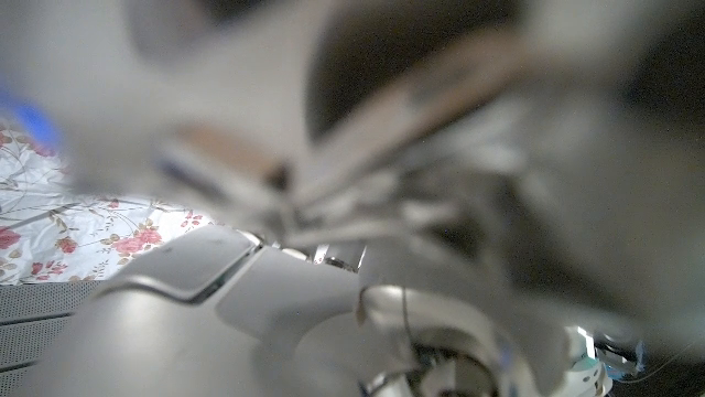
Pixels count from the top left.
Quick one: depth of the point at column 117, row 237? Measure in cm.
62

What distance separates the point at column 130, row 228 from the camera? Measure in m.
0.63

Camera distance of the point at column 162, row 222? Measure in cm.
67

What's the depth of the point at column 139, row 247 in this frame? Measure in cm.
67

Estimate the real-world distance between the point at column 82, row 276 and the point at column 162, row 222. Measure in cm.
22

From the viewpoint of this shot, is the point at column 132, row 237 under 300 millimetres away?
no

